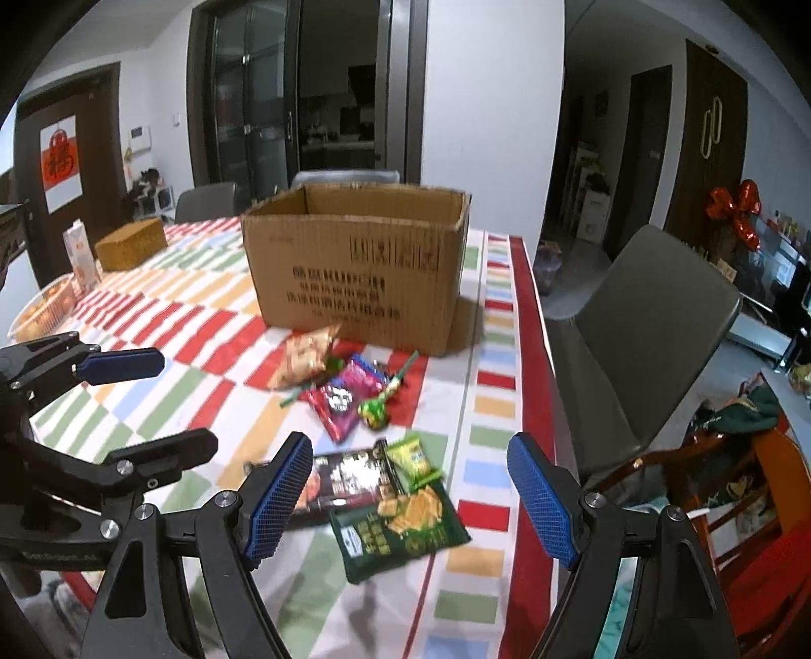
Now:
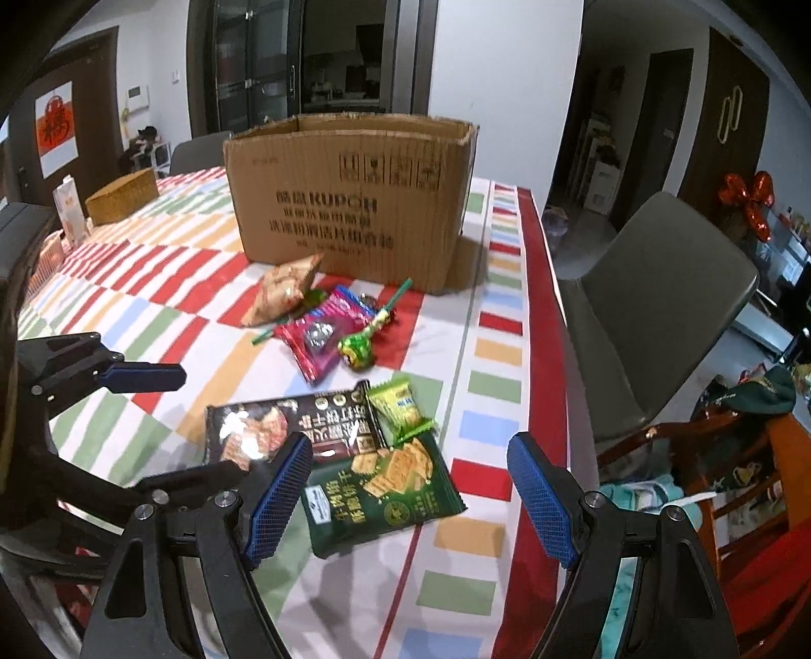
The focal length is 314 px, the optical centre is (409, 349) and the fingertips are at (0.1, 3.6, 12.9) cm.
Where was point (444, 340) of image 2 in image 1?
[447, 400]
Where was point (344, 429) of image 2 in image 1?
[368, 480]
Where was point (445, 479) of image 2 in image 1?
[453, 517]
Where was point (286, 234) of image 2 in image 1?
[302, 305]
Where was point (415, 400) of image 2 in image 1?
[425, 454]
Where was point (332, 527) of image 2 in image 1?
[363, 559]
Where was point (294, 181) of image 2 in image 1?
[308, 259]
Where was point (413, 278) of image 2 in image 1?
[418, 346]
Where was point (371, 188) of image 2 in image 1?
[379, 268]
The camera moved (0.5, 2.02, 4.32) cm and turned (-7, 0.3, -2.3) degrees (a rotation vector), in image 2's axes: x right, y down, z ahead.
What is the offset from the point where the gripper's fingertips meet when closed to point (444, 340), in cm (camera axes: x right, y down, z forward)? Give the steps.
Match in image 1: (447, 400)
Lens distortion: small
Without the rotation = (447, 400) rotated by (7, -0.3, 2.3) degrees = (444, 363)
Parallax in y = 363 - 340 = 23 px
Pixels from centre = 363 - 349 = 14 px
Depth = (focal length × move down - pixels from centre × move ahead) / parallax = (314 × 2.02 - 14 × 4.32) / 23 = (634.28 - 60.48) / 23 = 573.8 / 23 = 24.9 cm
Right of the camera = (x - centre x) × depth / focal length = (444 - 409) × 24.9 / 314 = 2.8 cm
Down from the camera = (y - centre y) × depth / focal length = (340 - 349) × 24.9 / 314 = -0.7 cm
Offset = (right, down, depth) - fingertips = (2.8, -0.7, 24.9) - (0.1, 3.6, 12.9) = (2.7, -4.3, 12.0) cm
Between the fingers? no
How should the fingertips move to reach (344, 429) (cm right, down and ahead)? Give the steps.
Match in image 1: (368, 480)
Lens distortion: too large to triangulate
Depth ≈ 18.2 cm
Right of the camera ≈ -4.0 cm
Down from the camera ≈ 4.9 cm
Offset = (right, down, depth) - fingertips = (-4.0, 4.9, 18.2) - (0.1, 3.6, 12.9) = (-4.1, 1.3, 5.3) cm
Between the fingers? no
